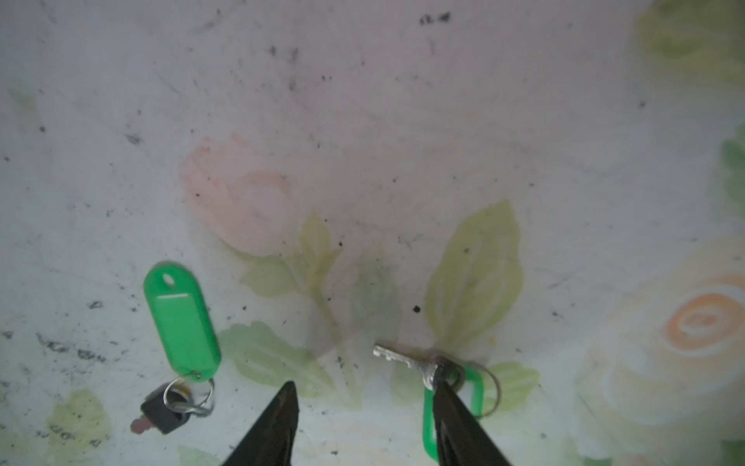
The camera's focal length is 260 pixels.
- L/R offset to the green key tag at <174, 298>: 7 centimetres left
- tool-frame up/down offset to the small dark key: 3 centimetres down
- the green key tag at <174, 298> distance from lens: 10 centimetres
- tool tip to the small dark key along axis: 1 centimetre
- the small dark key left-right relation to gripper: Left
